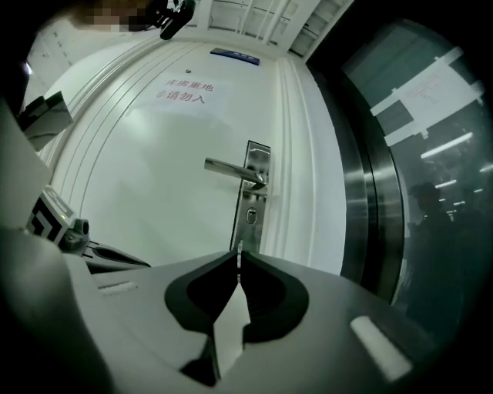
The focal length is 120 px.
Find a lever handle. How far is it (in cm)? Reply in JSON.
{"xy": [230, 169], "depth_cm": 21.0}
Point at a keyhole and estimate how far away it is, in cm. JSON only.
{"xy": [250, 217], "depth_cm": 26.2}
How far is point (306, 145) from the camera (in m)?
0.305
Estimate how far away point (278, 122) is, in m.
0.346
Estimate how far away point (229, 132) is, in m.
0.303
